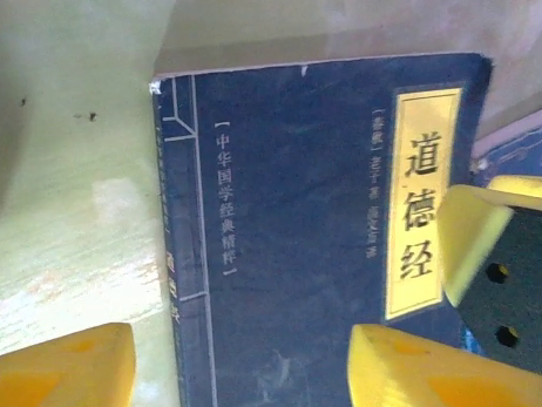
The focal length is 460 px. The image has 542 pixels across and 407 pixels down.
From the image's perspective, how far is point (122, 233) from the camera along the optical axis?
0.13 meters

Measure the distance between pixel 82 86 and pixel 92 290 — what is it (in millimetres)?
57

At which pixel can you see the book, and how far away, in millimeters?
(305, 279), 165 millimeters

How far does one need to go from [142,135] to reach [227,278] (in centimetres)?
5.2

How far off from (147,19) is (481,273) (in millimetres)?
118

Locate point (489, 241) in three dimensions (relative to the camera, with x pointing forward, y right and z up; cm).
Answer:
(13.6, 6.2, -1.0)

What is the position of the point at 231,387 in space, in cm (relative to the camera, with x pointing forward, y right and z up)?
(16.1, -1.4, -6.3)

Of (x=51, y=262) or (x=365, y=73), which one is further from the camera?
(x=365, y=73)

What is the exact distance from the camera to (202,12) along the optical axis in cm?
12.5

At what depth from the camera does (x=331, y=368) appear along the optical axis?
18.5 centimetres

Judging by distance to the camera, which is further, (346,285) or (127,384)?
(346,285)

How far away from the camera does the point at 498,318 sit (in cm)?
13.6

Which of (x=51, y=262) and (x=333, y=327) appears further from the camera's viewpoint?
(x=333, y=327)

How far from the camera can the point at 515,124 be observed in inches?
9.12

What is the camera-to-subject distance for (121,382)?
8.4 centimetres

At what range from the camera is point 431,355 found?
76 millimetres

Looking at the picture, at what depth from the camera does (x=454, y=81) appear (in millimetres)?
174

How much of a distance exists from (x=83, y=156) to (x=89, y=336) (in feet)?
0.17
